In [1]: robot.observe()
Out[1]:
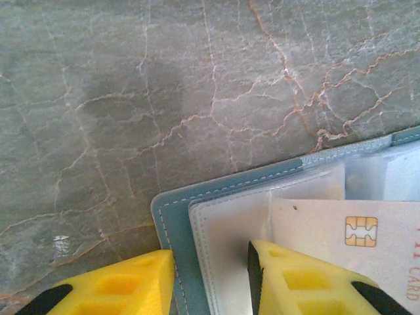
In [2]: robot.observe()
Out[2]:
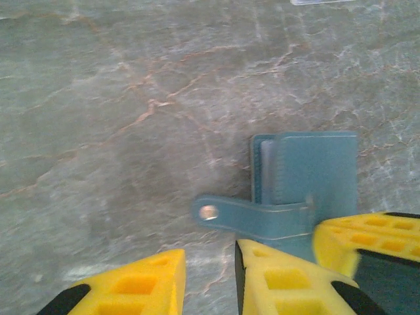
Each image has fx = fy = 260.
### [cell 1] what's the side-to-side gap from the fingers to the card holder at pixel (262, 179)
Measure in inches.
0.8 in to the right

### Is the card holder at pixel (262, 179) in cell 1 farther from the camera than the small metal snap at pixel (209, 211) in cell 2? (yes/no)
No

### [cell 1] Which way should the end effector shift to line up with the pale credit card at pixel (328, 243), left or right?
Right

